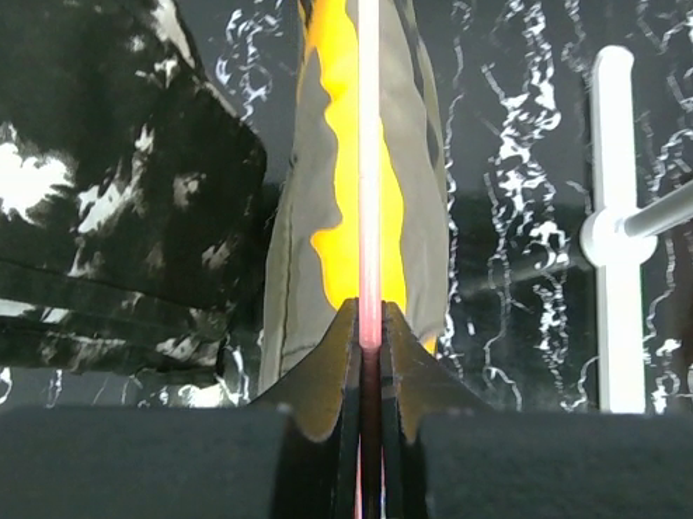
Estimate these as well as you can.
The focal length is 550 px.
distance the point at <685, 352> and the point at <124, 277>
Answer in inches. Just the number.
18.4
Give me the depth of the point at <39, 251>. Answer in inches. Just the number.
10.2
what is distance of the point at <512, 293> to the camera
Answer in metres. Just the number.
0.482
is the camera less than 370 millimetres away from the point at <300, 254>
Yes
